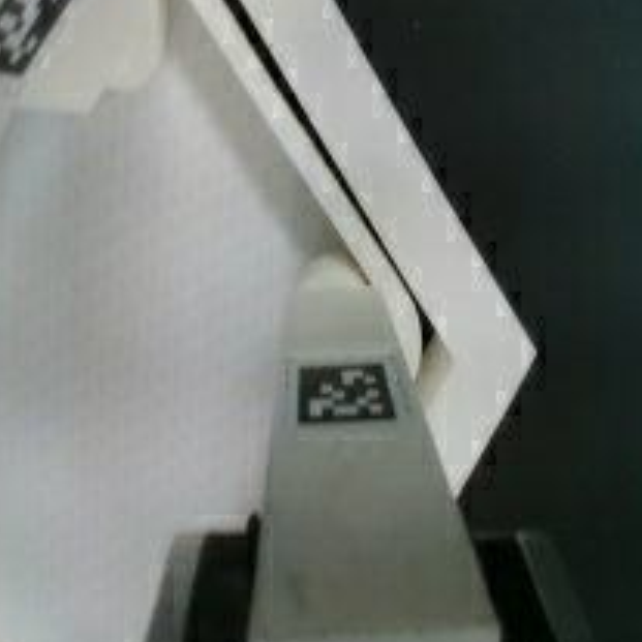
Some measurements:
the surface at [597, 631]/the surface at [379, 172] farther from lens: the surface at [597, 631]
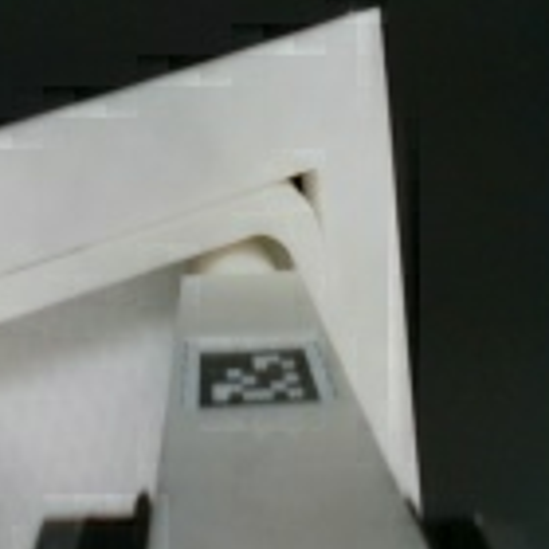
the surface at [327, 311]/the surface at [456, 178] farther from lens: the surface at [456, 178]
